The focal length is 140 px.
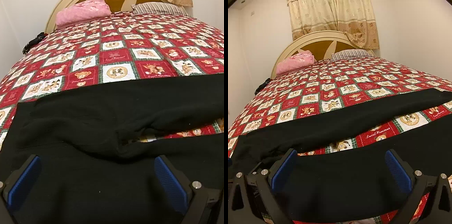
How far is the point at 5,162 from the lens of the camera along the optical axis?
171 mm

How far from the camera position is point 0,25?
1058 millimetres

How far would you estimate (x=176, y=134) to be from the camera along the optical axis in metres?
0.185

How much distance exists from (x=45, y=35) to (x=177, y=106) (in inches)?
73.01

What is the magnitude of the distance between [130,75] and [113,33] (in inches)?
16.67

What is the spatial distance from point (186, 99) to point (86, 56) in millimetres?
336

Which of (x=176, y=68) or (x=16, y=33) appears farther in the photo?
(x=16, y=33)

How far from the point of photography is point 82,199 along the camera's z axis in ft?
0.443

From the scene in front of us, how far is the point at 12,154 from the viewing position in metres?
0.182

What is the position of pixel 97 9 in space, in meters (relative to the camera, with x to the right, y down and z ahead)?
(-0.104, -1.004, 1.062)

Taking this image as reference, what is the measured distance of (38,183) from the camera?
151 millimetres

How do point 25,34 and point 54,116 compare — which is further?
point 25,34

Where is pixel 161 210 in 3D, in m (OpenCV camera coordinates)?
(0.058, 0.106, 0.115)

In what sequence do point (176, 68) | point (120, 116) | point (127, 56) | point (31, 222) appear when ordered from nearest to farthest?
1. point (31, 222)
2. point (120, 116)
3. point (176, 68)
4. point (127, 56)

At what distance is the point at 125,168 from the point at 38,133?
14.9cm

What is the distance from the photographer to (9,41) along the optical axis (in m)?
1.290

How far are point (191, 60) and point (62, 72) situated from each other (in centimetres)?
38.5

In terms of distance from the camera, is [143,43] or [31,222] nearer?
[31,222]

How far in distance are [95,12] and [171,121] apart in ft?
4.408

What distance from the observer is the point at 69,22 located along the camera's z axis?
109.6 cm

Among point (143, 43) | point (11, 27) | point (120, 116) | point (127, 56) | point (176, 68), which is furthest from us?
point (11, 27)

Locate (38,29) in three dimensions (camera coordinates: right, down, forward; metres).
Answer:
(-0.969, -1.160, 1.435)

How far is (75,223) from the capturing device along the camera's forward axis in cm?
11.2
